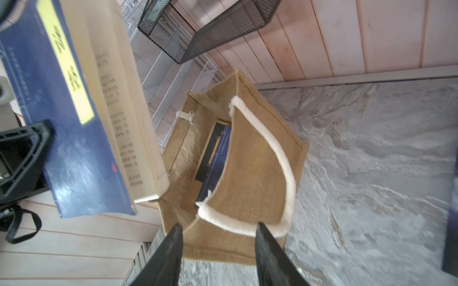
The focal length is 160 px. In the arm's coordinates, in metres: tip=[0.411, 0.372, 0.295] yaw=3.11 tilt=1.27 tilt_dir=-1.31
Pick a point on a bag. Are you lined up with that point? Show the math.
Bag: at (253, 195)
Going straight down, the gripper lands at: (342, 265)
Offset right in the picture ≈ -0.064 m
Offset up in the picture ≈ 0.082 m
Picture right, in the arm's axes = (cos(yaw), sin(yaw)) = (cos(3.11), sin(3.11)) = (-1.000, 0.032)
Picture up, in the arm's axes = (-sin(yaw), cos(yaw)) = (-0.032, -1.000)
Move = offset right × picture right + offset up × picture up = -0.064 × (-1.000, 0.032) + 0.082 × (-0.032, -1.000) = (0.061, -0.084) m
New position = tip + move = (0.411, 0.372) + (0.061, -0.084) = (0.472, 0.288) m
Distance to move = √(0.061² + (-0.084)²) = 0.104 m
Lined up (within 0.02 m)? 0.104 ≥ 0.02, so no
